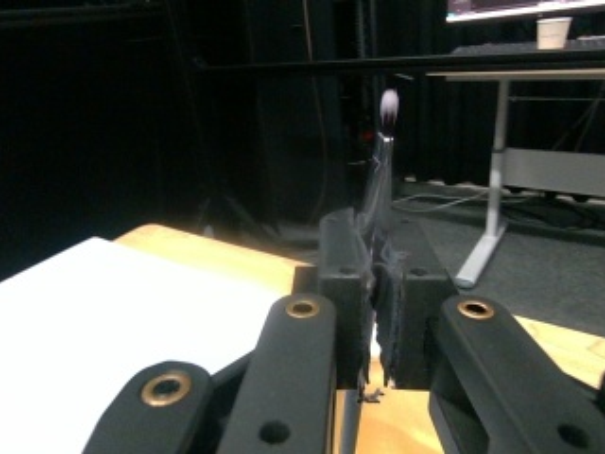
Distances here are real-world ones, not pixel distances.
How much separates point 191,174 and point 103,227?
0.419 meters

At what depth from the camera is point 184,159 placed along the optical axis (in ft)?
5.447

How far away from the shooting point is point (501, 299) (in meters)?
1.345

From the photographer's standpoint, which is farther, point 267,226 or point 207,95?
point 267,226

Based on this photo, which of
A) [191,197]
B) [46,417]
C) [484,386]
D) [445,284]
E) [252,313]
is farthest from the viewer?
[191,197]

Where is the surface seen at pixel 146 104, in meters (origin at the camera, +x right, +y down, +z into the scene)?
(-0.547, -0.430, 1.474)

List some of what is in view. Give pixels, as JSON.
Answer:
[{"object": "thin brush", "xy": [384, 142]}]

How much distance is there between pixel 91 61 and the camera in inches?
50.72

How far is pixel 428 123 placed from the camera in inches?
82.49

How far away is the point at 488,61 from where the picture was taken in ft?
3.096

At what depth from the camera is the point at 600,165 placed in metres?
1.354

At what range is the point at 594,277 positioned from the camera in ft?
4.530

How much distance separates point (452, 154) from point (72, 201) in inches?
67.43

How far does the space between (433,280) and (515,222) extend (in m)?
1.930

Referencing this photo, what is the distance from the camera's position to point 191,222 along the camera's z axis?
1735mm

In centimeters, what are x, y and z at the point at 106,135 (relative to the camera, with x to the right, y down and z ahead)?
(-63.6, -29.9, 137.1)

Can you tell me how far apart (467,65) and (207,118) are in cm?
98.3

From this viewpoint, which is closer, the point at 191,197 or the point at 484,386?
the point at 484,386
